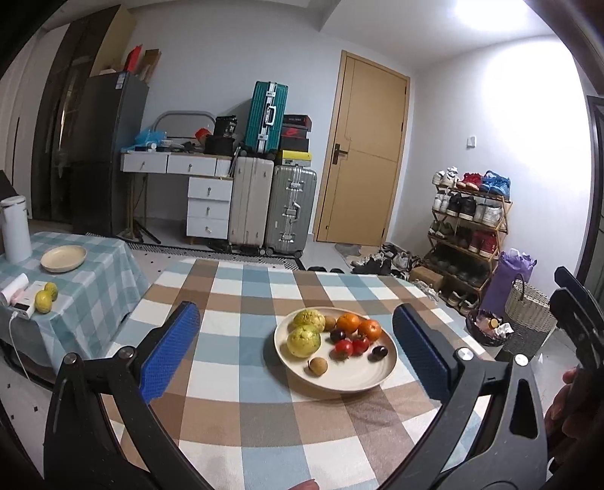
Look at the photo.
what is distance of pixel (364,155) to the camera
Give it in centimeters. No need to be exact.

About 241 centimeters

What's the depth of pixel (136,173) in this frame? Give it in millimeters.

About 1795 millimeters

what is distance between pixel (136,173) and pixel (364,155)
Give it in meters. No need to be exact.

About 2.39 meters

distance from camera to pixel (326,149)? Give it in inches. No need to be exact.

About 90 inches

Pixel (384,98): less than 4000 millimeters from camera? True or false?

True

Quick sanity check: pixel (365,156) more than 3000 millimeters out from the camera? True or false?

False

